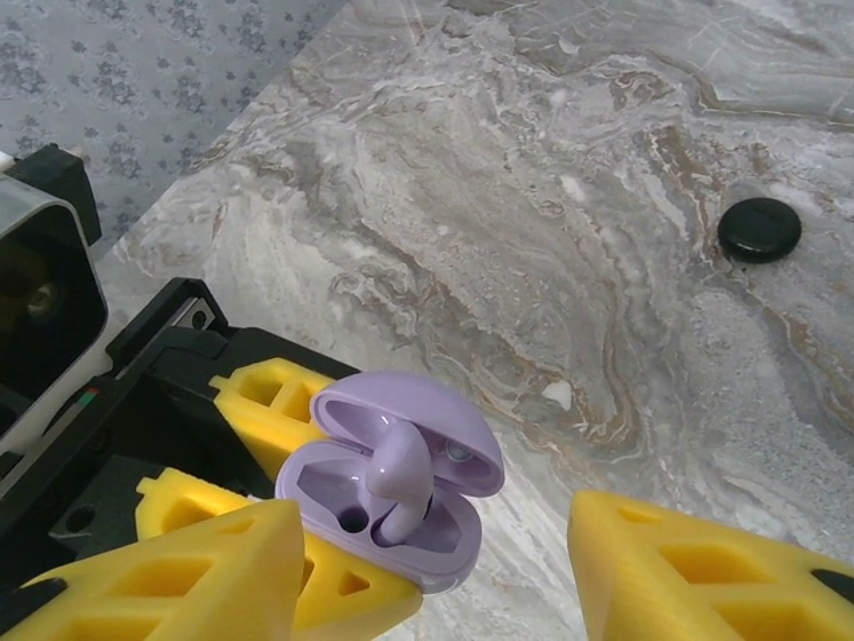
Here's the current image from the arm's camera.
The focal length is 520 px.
If this photo were rotated a quarter turn counterclockwise, would the lilac earbud @ (x=398, y=474) end up below or above the black puck?

below

Would a left-to-right scan of this photo reach the lilac earbud @ (x=398, y=474) before the black puck?

yes

If the photo were rotated 90 degrees clockwise, which would be further left: the black puck or the lilac earbud @ (x=398, y=474)?

the lilac earbud

